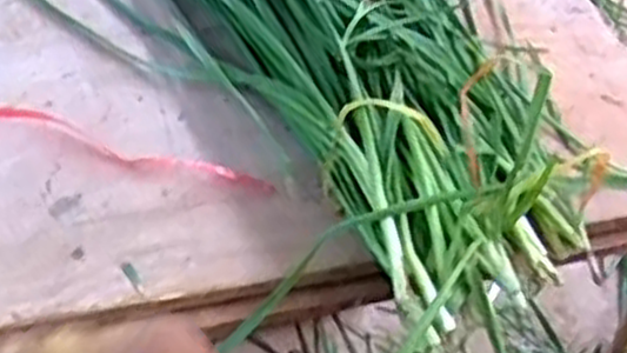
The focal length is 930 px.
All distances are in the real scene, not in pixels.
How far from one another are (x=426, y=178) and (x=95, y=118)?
0.198 meters

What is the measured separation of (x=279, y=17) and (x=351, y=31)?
0.061 metres

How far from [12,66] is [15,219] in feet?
0.385

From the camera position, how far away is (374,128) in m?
0.479

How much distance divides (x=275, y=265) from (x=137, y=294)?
0.233ft

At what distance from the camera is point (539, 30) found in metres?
0.620

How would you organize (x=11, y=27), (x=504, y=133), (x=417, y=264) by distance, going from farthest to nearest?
(x=11, y=27), (x=504, y=133), (x=417, y=264)

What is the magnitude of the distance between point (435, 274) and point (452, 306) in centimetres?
1.7

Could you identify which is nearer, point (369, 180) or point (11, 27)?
point (369, 180)

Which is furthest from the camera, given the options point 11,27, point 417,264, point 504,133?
point 11,27

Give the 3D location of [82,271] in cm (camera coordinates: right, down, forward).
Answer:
(-11.4, 4.7, 46.6)

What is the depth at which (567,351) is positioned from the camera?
953 mm

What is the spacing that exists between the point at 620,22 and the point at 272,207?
36.84 inches

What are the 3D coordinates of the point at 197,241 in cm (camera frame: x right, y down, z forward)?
(-6.0, 3.3, 48.1)

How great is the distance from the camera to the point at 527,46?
1.978 feet

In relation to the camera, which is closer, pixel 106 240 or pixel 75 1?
pixel 106 240

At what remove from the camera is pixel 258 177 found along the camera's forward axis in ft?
1.699

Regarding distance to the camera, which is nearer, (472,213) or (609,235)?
(472,213)

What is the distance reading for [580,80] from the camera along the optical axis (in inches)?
23.59

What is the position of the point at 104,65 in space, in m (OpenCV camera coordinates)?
(-0.127, -0.068, 0.566)

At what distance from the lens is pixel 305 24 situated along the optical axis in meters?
0.535

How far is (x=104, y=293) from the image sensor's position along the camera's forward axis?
18.00 inches

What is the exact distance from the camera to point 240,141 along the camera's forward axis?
536mm
